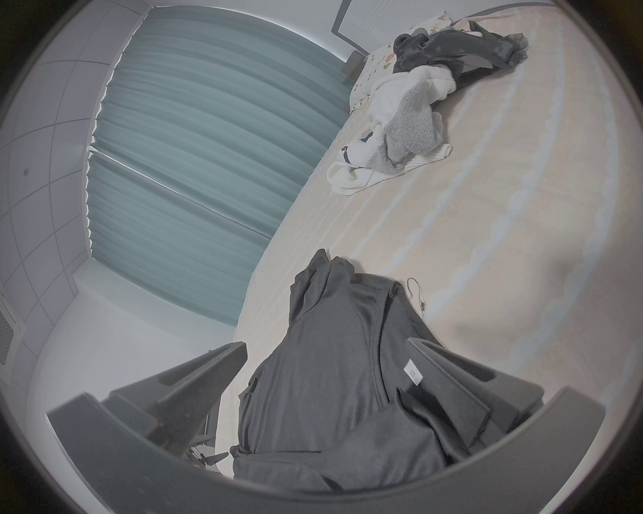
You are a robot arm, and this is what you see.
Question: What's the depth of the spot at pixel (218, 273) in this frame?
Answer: 1.83 m.

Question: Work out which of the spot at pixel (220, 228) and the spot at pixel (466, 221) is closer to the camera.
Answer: The spot at pixel (466, 221).

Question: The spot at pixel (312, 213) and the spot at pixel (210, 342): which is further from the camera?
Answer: The spot at pixel (210, 342).

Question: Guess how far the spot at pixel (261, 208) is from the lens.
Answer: 1.54 m.

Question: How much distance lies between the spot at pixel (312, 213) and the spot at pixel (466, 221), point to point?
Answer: 0.53 m.

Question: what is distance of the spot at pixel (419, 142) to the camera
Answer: 0.18 m.

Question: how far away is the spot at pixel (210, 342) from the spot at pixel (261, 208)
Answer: 1.94 m.

